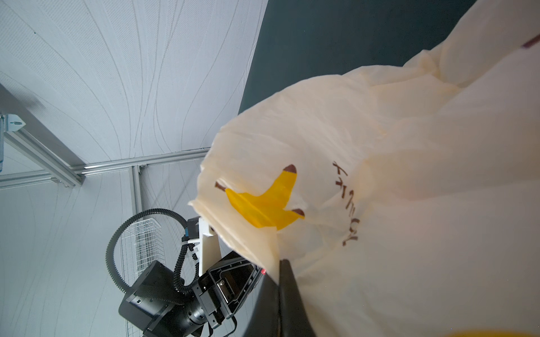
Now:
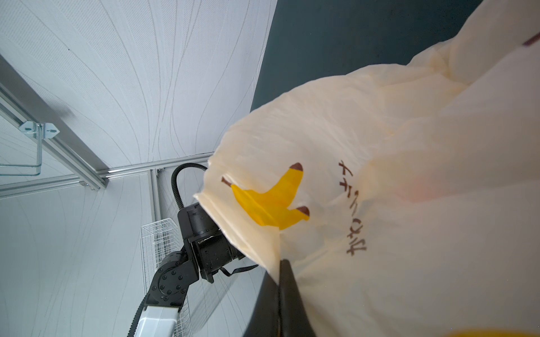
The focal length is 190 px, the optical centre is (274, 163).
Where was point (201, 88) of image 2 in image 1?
[187, 82]
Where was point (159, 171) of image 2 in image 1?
[141, 168]
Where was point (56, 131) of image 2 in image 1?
[22, 123]
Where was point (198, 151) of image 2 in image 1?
[184, 148]
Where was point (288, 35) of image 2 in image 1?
[281, 30]
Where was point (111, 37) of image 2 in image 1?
[85, 22]
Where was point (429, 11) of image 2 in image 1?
[427, 14]
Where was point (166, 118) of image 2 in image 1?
[149, 113]
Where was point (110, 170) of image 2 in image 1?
[86, 166]
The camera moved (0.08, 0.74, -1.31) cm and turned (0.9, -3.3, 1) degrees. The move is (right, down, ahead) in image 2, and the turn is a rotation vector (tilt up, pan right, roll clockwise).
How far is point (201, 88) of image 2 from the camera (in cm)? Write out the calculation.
Match in image 1: (187, 82)
Lens distortion: small
Corrected for the turn = (187, 82) rotated by (-0.9, 3.3, -1) degrees = (199, 89)
Shift in x = 199 − 201 = -2 px, too small to triangulate
Depth ≈ 59.0 cm
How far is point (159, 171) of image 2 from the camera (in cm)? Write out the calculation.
Match in image 1: (141, 168)
Lens distortion: small
Corrected for the turn = (141, 168) rotated by (-0.9, 3.3, -1) degrees = (157, 173)
Shift in x = 157 − 159 = -2 px, too small to triangulate
Depth ≈ 85.8 cm
